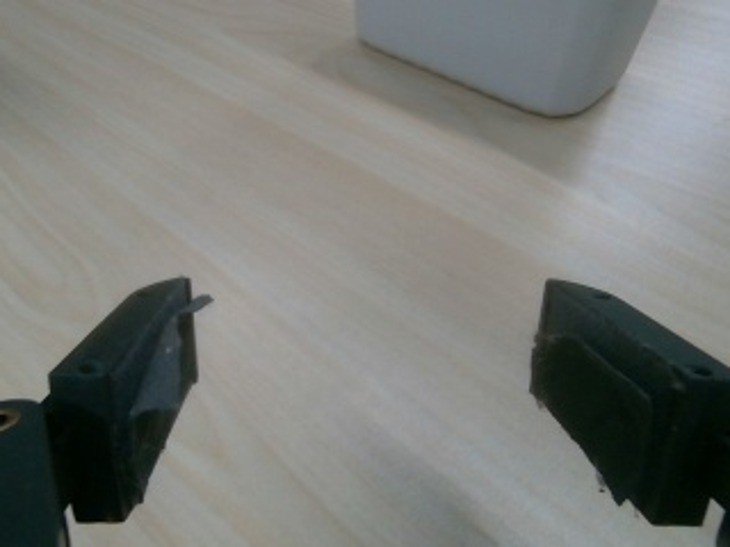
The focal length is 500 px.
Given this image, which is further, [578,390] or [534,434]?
[534,434]

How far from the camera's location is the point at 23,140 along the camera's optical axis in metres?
0.245

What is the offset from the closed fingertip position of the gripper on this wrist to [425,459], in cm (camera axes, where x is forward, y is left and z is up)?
(3.7, -2.0, -4.7)

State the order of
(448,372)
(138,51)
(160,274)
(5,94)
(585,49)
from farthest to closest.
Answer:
(138,51)
(5,94)
(585,49)
(160,274)
(448,372)

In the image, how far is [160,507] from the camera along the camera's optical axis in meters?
0.138

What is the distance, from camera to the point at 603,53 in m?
0.224

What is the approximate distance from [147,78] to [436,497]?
269mm

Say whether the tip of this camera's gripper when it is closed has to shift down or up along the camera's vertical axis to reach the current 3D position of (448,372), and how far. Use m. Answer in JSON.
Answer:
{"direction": "down", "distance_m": 0.024}

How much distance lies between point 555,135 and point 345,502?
0.191m

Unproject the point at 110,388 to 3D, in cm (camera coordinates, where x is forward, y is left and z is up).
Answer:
(6.3, 3.4, -1.5)

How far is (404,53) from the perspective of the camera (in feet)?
0.899

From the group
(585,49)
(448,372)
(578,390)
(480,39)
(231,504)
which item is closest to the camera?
(578,390)

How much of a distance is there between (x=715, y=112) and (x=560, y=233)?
0.391 ft

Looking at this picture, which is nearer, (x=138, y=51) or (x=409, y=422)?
(x=409, y=422)

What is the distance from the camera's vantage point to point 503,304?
0.184 m

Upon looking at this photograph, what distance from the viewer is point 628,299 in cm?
18.6

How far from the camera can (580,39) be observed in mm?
214

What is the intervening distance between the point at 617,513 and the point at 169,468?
0.421 ft

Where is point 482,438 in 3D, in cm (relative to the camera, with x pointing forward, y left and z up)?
(15.4, -3.5, -5.0)

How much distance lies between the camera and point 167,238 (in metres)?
0.202

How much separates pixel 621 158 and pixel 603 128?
2.2 cm

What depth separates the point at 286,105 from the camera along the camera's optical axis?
0.853 feet

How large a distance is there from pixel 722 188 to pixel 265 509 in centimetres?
22.1

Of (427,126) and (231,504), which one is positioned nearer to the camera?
(231,504)

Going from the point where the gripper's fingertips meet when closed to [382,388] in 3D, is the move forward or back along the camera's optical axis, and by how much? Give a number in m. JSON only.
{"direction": "forward", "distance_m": 0.050}

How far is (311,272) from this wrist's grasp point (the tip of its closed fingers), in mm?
82

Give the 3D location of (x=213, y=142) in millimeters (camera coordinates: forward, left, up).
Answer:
(242, 76, 66)
